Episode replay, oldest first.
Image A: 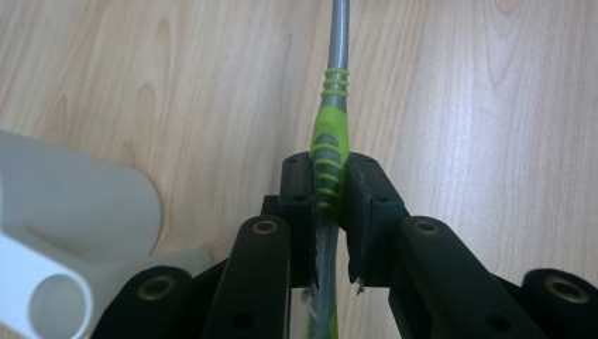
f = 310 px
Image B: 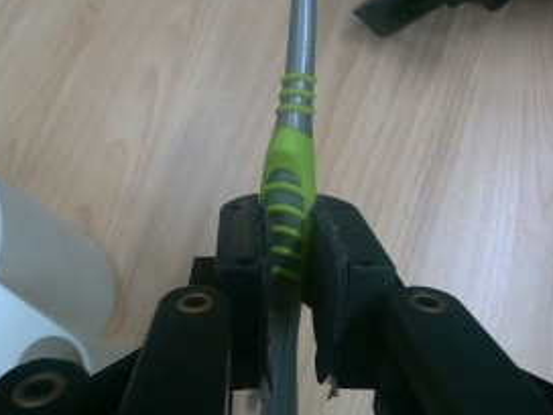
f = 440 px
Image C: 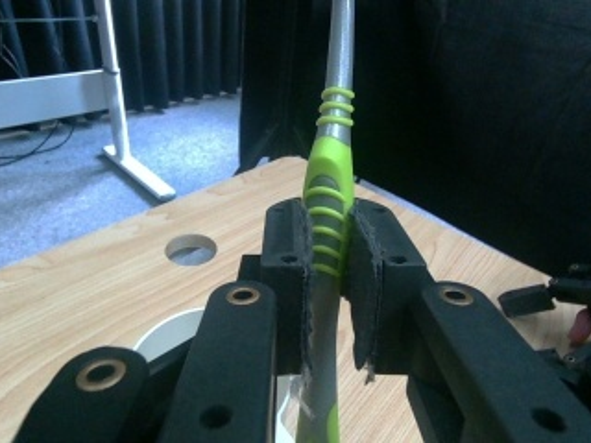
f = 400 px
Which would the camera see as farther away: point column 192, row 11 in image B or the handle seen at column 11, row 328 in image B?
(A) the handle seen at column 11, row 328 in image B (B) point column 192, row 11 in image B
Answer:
(B)
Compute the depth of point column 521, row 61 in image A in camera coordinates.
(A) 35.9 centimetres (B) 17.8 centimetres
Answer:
(B)
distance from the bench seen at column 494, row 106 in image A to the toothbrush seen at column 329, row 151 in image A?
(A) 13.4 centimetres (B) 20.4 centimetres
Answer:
(A)
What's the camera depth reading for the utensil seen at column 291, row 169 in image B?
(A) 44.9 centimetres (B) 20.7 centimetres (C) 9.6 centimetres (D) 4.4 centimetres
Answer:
(C)
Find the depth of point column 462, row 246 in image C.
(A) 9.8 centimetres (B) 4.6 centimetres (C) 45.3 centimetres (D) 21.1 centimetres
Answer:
(C)
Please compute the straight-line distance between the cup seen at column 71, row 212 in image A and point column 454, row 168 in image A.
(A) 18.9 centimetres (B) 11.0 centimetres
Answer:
(A)
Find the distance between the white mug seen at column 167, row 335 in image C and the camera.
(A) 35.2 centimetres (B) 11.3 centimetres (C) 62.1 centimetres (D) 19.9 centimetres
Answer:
(D)
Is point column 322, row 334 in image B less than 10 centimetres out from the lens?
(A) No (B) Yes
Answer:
(B)
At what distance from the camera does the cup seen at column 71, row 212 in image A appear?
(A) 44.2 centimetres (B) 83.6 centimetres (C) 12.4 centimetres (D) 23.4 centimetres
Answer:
(C)
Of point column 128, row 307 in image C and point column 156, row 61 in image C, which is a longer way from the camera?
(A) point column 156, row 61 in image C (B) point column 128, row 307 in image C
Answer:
(A)
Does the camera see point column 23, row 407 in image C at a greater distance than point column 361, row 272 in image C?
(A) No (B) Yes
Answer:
(B)
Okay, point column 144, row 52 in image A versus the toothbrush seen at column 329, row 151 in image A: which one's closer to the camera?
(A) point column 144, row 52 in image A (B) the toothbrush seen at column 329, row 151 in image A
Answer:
(B)
